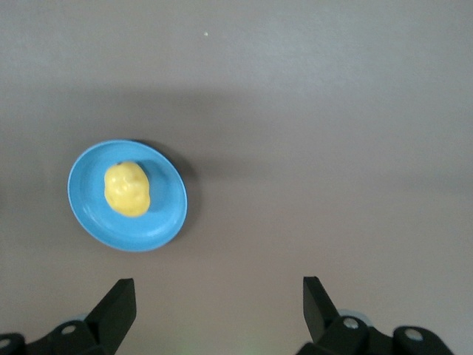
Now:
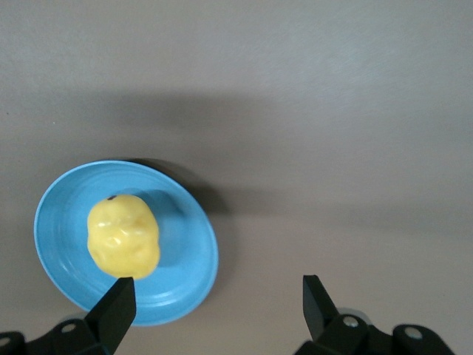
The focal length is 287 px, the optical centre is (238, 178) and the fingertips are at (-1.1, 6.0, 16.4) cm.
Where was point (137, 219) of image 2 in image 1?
[136, 176]
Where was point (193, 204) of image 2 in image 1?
[172, 170]
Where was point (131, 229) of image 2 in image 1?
[132, 182]
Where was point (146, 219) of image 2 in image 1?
[141, 176]
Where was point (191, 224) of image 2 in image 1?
[171, 183]
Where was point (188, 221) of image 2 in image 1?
[169, 181]
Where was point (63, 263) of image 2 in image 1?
[85, 209]
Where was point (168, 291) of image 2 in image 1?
[155, 227]
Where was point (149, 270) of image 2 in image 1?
[143, 210]
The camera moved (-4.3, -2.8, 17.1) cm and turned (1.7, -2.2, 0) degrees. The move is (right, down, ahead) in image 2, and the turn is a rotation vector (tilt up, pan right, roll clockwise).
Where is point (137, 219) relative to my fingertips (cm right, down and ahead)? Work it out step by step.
Same point in image 1: (136, 176)
Lens distortion: small
Without the rotation = (136, 176) rotated by (-1.7, 2.2, 0) degrees = (148, 184)
Disparity in y = 184 - 219 = -35 px
Pixels from centre = 184 - 178 = 6 px
Depth = (focal length × move down - pixels from centre × move ahead) / disparity = (287 × (-2.8) - 6 × 17.1) / (-35) = (-803.6 - 102.6) / (-35) = -906.2 / (-35) = 25.9 cm
Right of the camera = (x - centre x) × depth / focal length = (137 - 238) × 25.9 / 287 = -9.1 cm
Down from the camera = (y - centre y) × depth / focal length = (219 - 178) × 25.9 / 287 = 3.7 cm
Offset = (right, down, depth) - fingertips = (-9.1, 3.7, 25.9) - (-1.1, 6.0, 16.4) = (-8.0, -2.3, 9.5) cm
Is that point where the fingertips would close? no
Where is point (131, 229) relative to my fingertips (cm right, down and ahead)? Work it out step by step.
Same point in image 1: (132, 182)
Lens distortion: small
Without the rotation = (132, 182) rotated by (-1.7, 2.2, 0) degrees = (144, 190)
Disparity in y = 190 - 229 = -39 px
Pixels from centre = 190 - 178 = 12 px
Depth = (focal length × move down - pixels from centre × move ahead) / disparity = (287 × (-2.8) - 12 × 17.1) / (-39) = (-803.6 - 205.2) / (-39) = -1008.8 / (-39) = 25.9 cm
Right of the camera = (x - centre x) × depth / focal length = (131 - 238) × 25.9 / 287 = -9.7 cm
Down from the camera = (y - centre y) × depth / focal length = (229 - 178) × 25.9 / 287 = 4.6 cm
Offset = (right, down, depth) - fingertips = (-9.7, 4.6, 25.9) - (-1.1, 6.0, 16.4) = (-8.6, -1.4, 9.5) cm
Is that point where the fingertips would close? no
